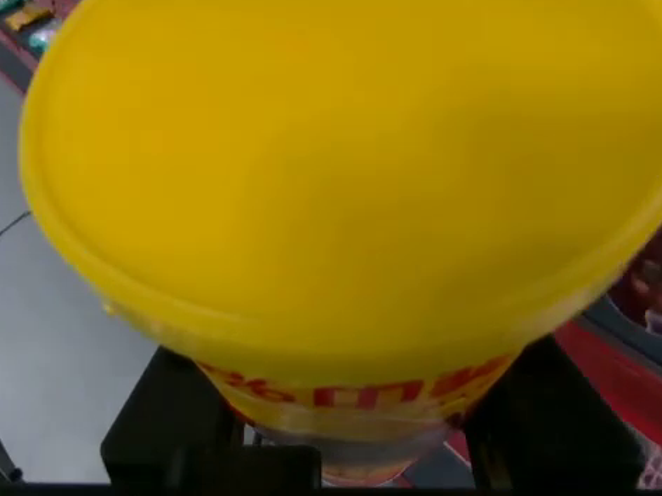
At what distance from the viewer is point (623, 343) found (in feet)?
0.898

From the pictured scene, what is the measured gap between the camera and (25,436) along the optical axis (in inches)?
46.20

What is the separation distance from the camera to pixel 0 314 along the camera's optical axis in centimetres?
134.3

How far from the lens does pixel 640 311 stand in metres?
0.270

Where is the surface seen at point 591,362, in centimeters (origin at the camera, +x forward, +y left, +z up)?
(28.9, -15.8, -7.0)

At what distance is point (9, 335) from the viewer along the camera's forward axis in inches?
51.53

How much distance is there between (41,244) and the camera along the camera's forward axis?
1457 mm

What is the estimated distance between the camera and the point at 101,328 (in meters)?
1.306

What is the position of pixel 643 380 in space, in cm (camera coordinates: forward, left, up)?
(26.9, -17.6, -7.5)

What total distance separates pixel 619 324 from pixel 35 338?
4.809ft

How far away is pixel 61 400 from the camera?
1.209 metres

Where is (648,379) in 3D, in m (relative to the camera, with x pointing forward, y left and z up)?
(0.267, -0.177, -0.073)

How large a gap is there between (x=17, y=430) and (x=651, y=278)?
145.0 cm

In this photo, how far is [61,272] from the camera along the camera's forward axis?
4.600ft
